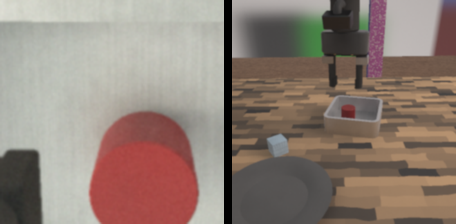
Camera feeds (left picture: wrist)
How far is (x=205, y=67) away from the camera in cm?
22.1

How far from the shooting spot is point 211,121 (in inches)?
8.88

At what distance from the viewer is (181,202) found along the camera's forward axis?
0.635 ft

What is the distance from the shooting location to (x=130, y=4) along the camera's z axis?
0.181 metres

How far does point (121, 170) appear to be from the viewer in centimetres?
19.2
